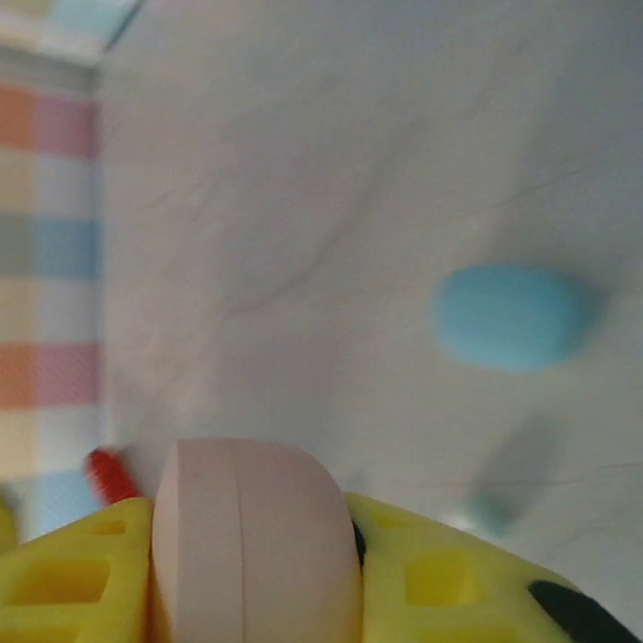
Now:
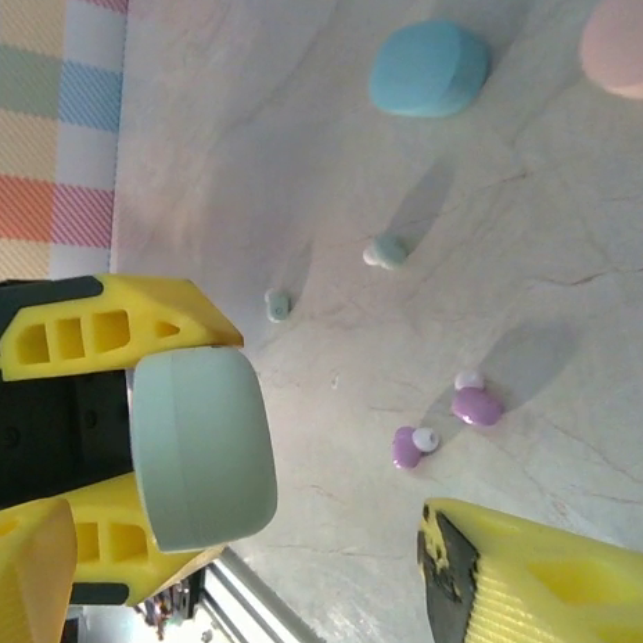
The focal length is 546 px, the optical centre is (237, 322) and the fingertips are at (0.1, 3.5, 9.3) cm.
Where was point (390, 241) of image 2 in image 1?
[482, 498]
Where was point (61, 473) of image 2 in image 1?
out of view
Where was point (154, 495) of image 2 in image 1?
out of view
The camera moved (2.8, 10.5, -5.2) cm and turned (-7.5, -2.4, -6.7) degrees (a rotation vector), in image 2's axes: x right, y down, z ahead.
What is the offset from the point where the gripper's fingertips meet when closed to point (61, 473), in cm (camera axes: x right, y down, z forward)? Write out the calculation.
In image 1: out of view, so can't triangulate
Depth by eye ≈ 18.7 cm
Right of the camera = (x - centre x) × depth / focal length = (61 - 237) × 18.7 / 546 = -6.0 cm
Down from the camera = (y - centre y) × depth / focal length = (473 - 322) × 18.7 / 546 = 5.2 cm
From the fingertips = (right, down, depth) - fingertips = (-6.0, 5.2, 18.7) - (0.1, 3.5, 9.3) = (-6.1, 1.7, 9.4) cm
Would the fingertips close on that exact spot? no
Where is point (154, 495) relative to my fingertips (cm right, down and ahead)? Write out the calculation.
In image 1: out of view, so can't triangulate
Depth by eye ≈ 10.5 cm
Right of the camera = (x - centre x) × depth / focal length = (154 - 237) × 10.5 / 546 = -1.6 cm
Down from the camera = (y - centre y) × depth / focal length = (495 - 322) × 10.5 / 546 = 3.3 cm
From the fingertips = (right, down, depth) - fingertips = (-1.6, 3.3, 10.5) - (0.1, 3.5, 9.3) = (-1.7, -0.2, 1.2) cm
Would the fingertips close on that exact spot? maybe
